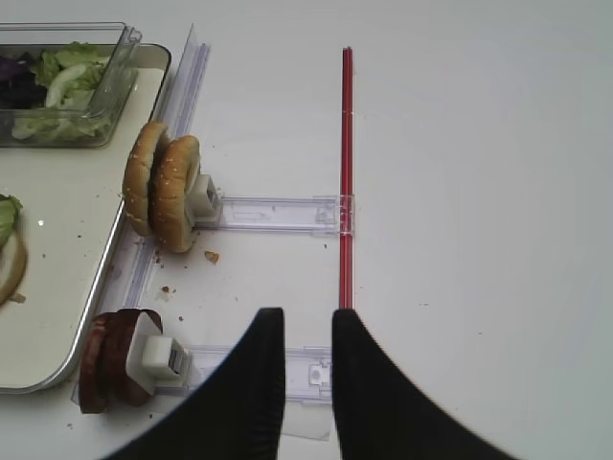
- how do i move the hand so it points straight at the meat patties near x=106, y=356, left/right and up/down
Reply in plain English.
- Needs 11.9 cm left and 10.7 cm down to point at the meat patties near x=106, y=356.
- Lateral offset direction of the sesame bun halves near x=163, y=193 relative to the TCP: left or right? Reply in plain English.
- Should be left.
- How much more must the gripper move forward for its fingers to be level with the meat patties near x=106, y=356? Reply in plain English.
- Approx. 13.1 cm.
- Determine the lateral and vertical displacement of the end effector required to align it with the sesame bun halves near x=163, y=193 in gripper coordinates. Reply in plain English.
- To center the sesame bun halves near x=163, y=193 on the tool axis, the gripper moves 10.1 cm left and 3.2 cm down.
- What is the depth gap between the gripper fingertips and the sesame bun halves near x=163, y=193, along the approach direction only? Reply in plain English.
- Roughly 21.4 cm.
